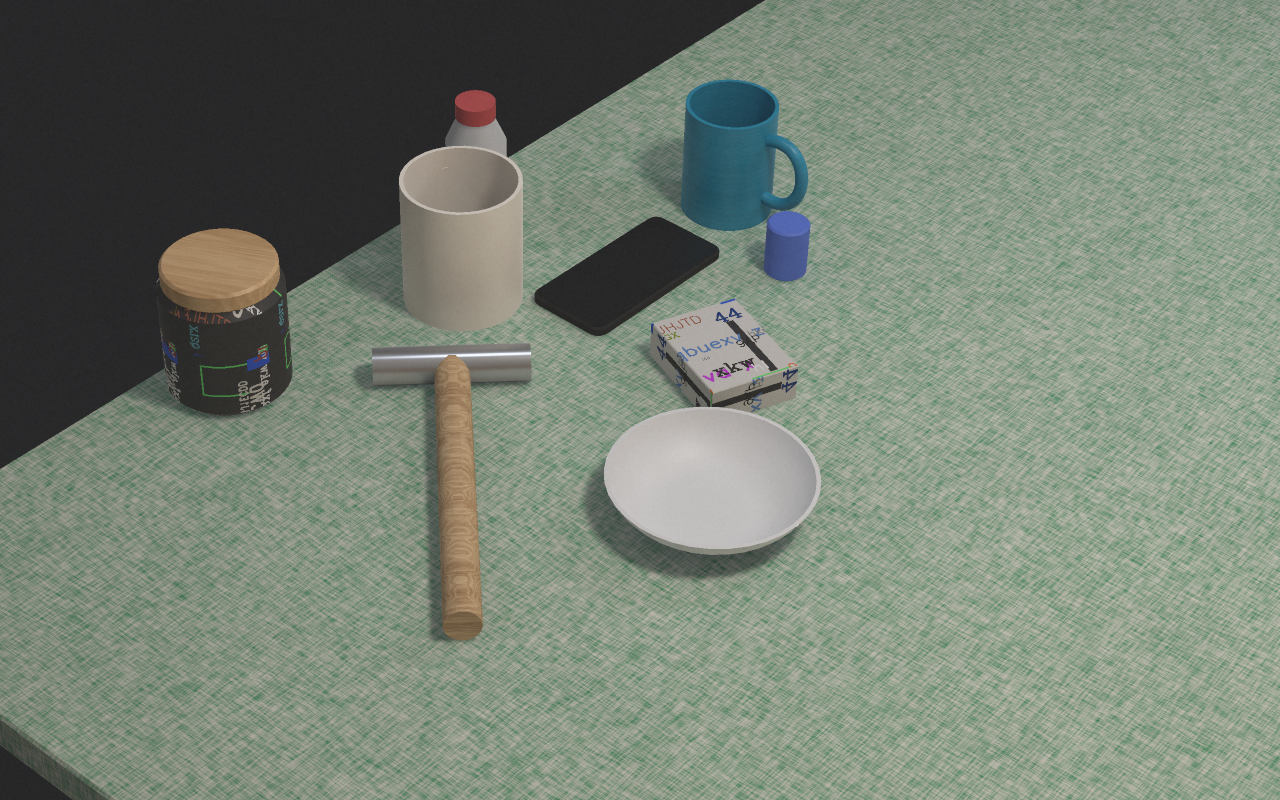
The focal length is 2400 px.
What distance is the bowl at pixel (712,479) from the camera at in m? Round it. Digits only. -> 1.6
What's the z-distance of the phone at pixel (626,276) from the camera in m? Round it. Digits only. -> 1.8
Depth to the mug at pixel (734,156), please. Report lengths in m. Round it. Digits only. -> 1.8
Tell me how far into the scene pixel (426,315) sits, measured from the camera. Report lengths in m. Round it. Digits only. -> 1.7
what depth is pixel (445,148) at
Report lengths in m. Round it. Digits only. -> 1.7
How far away from the viewer does the hammer at pixel (455,455) sit in m? Round it. Digits only. -> 1.6
Camera distance of pixel (213,367) in m? Round it. Digits only. -> 1.6
Let me know the depth of pixel (558,302). Report lengths in m. Round it. Digits only. -> 1.8
